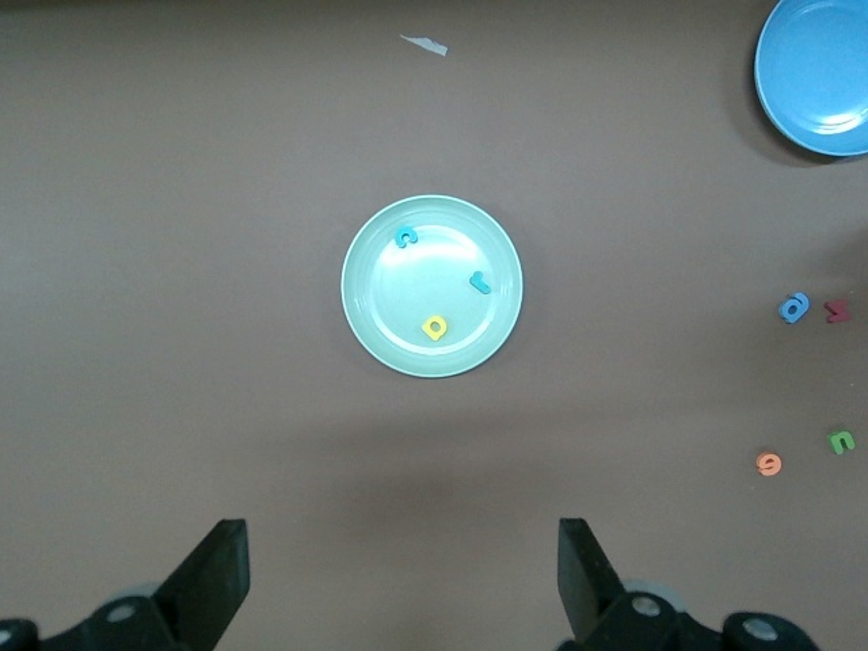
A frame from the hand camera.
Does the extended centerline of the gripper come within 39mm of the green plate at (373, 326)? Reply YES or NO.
NO.
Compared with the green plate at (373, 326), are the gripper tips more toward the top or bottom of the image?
Bottom.
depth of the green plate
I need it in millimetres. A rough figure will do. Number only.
586
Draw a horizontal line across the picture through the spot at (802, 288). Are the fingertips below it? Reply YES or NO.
YES.
